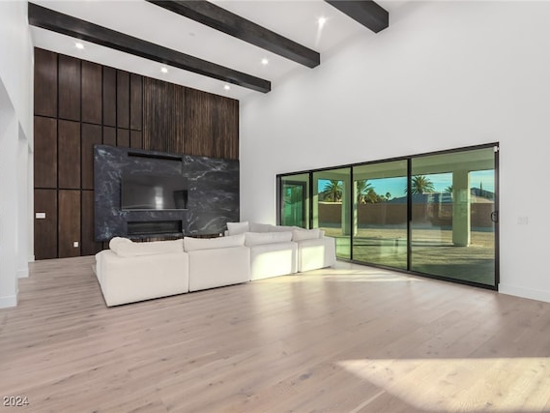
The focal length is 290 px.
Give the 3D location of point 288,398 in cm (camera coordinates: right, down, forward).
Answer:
(9, 125, 190)

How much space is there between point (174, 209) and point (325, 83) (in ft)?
18.2

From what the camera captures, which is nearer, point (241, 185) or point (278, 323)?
point (278, 323)

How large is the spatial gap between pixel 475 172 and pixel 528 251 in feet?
4.39

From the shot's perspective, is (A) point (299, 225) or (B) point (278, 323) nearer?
(B) point (278, 323)

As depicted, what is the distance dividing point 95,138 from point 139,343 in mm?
6793

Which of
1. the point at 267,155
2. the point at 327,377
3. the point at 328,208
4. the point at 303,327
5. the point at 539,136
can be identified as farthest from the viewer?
the point at 267,155

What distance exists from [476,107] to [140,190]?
7.93 metres

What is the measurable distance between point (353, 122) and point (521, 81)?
9.65 ft

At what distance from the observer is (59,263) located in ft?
21.4

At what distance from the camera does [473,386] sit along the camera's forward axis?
6.49ft

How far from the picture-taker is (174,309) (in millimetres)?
3620

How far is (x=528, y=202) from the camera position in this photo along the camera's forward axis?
3.86m

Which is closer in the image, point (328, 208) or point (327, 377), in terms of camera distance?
point (327, 377)

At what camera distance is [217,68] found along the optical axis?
7731mm

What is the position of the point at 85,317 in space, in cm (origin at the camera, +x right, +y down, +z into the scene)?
(-215, 126, 337)

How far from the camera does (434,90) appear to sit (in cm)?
489

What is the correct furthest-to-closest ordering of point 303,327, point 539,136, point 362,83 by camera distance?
1. point 362,83
2. point 539,136
3. point 303,327

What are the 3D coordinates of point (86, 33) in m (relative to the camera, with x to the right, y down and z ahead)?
(-3.80, -3.50, 5.99)

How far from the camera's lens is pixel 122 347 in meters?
2.64

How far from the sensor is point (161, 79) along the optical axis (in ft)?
28.5

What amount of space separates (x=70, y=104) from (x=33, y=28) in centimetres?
169

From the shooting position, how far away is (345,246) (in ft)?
21.9
